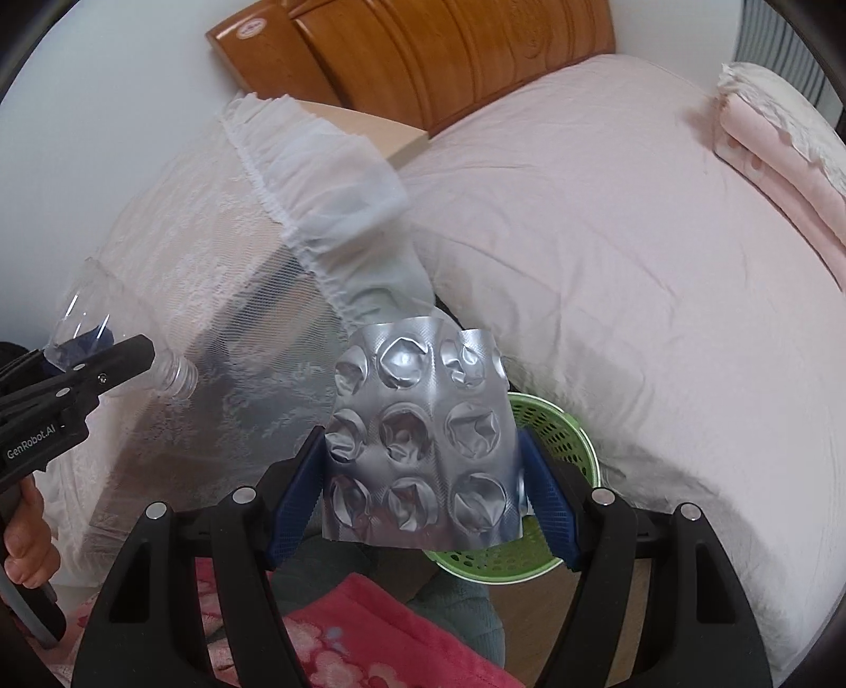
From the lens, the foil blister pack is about 9.7 cm away.
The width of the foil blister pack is 6.3 cm.
